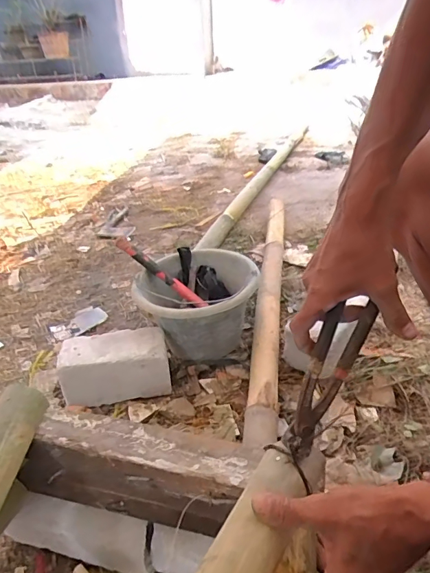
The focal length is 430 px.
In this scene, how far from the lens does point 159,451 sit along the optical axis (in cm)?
48.0

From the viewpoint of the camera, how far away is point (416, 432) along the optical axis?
708 mm

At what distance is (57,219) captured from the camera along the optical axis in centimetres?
178.3

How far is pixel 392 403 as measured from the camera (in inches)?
30.51

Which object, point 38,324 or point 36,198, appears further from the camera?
point 36,198

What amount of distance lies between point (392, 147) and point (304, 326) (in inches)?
7.37

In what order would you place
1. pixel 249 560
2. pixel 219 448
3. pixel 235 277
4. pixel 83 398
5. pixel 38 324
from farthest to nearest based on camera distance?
pixel 38 324 → pixel 235 277 → pixel 83 398 → pixel 219 448 → pixel 249 560

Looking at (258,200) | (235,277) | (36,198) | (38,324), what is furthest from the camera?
(36,198)

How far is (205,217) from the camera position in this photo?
1.622 metres

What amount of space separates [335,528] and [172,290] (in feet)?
2.124

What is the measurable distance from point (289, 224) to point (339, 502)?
120.2 cm

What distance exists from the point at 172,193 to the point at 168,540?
1.604 metres

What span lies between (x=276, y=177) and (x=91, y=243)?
0.972m

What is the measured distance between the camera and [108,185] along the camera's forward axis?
84.90 inches

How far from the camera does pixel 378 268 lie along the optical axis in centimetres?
40.8

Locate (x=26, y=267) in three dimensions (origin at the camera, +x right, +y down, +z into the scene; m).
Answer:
(-0.617, -0.062, 1.391)

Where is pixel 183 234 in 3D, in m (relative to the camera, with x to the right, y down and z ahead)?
(-0.110, -0.178, 1.459)

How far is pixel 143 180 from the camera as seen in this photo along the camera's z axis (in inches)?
86.24

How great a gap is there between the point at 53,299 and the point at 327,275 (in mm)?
938

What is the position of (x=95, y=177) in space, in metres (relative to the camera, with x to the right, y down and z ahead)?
(-0.649, -0.589, 2.302)

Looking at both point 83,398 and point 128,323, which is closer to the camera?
point 83,398

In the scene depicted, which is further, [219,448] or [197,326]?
[197,326]

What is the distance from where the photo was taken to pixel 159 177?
219.7cm
